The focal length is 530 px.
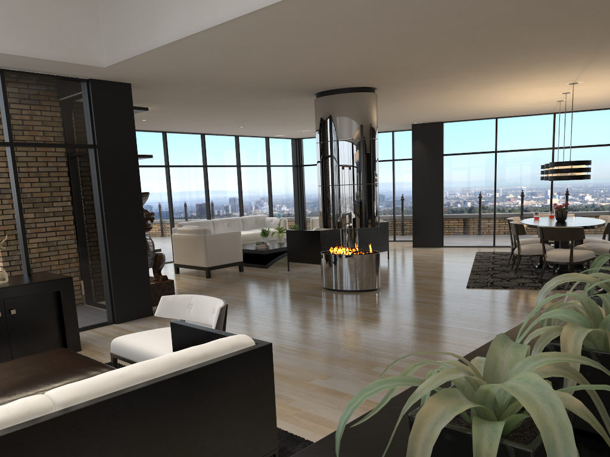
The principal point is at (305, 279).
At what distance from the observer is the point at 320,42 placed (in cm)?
464

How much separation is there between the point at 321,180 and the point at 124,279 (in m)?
2.97

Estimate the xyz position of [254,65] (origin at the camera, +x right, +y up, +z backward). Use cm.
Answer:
(-52, 219, -541)

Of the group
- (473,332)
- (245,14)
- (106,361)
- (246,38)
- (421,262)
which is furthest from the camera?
(421,262)

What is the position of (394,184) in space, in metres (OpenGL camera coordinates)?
(2.23, 2.35, -13.15)

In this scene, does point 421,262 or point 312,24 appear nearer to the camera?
point 312,24

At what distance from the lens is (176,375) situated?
2.17 metres

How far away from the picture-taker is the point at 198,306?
4.16m

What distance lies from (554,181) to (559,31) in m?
6.88

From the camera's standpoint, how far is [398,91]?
7.31 meters

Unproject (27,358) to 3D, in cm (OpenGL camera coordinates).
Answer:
(-178, -51, -338)

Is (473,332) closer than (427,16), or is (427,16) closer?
(427,16)

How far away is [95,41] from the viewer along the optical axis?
5118 millimetres

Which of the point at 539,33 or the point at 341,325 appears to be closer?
the point at 539,33

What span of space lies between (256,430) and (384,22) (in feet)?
10.9

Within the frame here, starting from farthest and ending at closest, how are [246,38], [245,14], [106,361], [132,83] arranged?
1. [132,83]
2. [106,361]
3. [246,38]
4. [245,14]

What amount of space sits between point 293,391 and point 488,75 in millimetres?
4840

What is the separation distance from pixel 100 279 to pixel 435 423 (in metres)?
6.01

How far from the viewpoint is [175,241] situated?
952 cm

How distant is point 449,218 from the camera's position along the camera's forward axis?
38.5ft

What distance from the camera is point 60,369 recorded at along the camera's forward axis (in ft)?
10.3

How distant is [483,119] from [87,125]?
328 inches

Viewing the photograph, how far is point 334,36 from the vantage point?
445cm
